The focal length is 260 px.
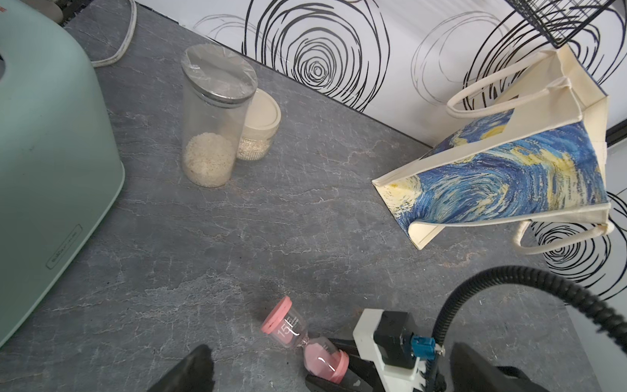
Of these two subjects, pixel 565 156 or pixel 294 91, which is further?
pixel 294 91

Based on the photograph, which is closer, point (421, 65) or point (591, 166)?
point (591, 166)

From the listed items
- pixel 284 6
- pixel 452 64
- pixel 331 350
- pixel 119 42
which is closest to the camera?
pixel 331 350

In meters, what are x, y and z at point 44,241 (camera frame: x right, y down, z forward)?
(-0.212, 0.034, 0.215)

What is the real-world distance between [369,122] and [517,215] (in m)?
0.365

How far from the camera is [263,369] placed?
28.3 cm

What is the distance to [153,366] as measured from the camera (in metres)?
0.251

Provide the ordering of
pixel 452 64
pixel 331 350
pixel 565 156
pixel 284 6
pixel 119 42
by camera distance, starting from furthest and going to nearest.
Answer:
pixel 452 64, pixel 284 6, pixel 119 42, pixel 565 156, pixel 331 350

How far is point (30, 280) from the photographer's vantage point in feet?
0.709

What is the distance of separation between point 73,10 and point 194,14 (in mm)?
180

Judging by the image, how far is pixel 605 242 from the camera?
0.601 meters

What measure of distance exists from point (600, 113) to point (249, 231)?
0.626 m

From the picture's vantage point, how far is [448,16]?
1.633 feet

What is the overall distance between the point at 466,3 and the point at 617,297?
2.387 ft

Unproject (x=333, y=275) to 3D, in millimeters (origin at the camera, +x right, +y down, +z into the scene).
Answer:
(31, 113, 376)

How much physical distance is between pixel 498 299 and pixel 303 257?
0.441m

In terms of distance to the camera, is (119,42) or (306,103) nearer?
(119,42)

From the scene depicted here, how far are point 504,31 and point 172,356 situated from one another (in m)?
0.747

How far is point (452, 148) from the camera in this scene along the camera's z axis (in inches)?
16.49

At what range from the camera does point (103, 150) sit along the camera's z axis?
0.827 feet

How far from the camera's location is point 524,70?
0.551 meters

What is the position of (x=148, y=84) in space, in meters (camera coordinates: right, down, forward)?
(-0.246, -0.157, 0.410)

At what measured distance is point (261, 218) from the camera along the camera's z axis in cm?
37.5
